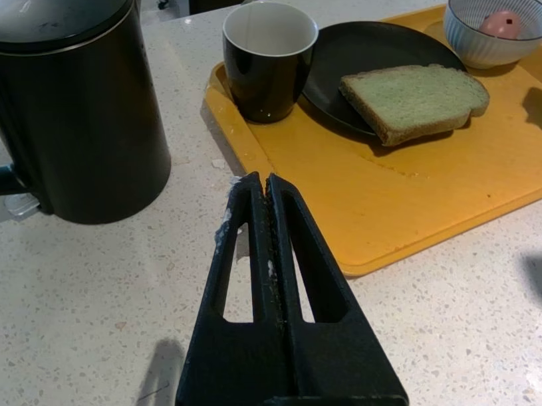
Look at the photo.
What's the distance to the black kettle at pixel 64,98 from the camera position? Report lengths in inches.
The black kettle at pixel 64,98 sits about 10.8 inches away.

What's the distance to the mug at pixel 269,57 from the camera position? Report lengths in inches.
The mug at pixel 269,57 sits about 15.3 inches away.

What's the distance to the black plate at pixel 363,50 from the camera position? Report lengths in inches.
The black plate at pixel 363,50 sits about 21.7 inches away.

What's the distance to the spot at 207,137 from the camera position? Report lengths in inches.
The spot at 207,137 sits about 18.1 inches away.

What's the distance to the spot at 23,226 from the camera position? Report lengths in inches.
The spot at 23,226 sits about 14.7 inches away.

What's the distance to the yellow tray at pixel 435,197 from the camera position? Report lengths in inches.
The yellow tray at pixel 435,197 sits about 17.4 inches away.

